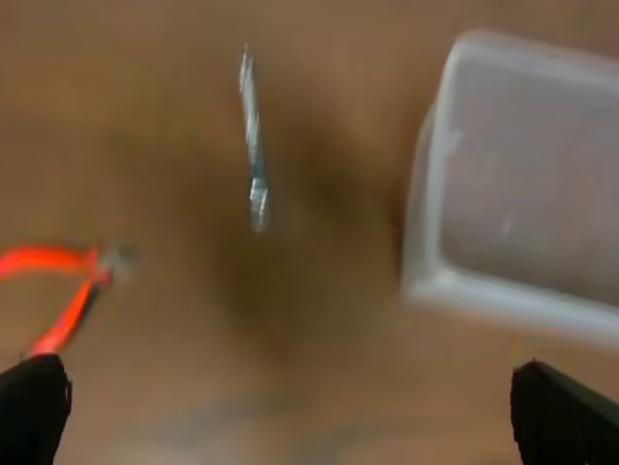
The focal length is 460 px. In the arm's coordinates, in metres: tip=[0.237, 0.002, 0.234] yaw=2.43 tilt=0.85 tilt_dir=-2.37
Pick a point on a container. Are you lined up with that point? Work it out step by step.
Container: at (570, 237)
Where the gripper would land if lowered vertically: (257, 399)
Error right in the picture ≈ 0.260 m
Error up in the picture ≈ 0.128 m
Picture right, in the arm's axes = (cos(yaw), sin(yaw)) = (cos(2.43), sin(2.43)) = (-0.757, 0.653)
Picture up, in the arm's axes = (-sin(yaw), cos(yaw)) = (-0.653, -0.757)
Move = error right × picture right + error up × picture up = 0.260 × (-0.757, 0.653) + 0.128 × (-0.653, -0.757) = (-0.280, 0.073) m
Target = tip + move = (0.237, 0.002) + (-0.280, 0.073) = (-0.043, 0.075) m
Distance to move = √((-0.280)² + 0.073²) = 0.289 m
Lined up (within 0.02 m)? 0.289 ≥ 0.02, so no
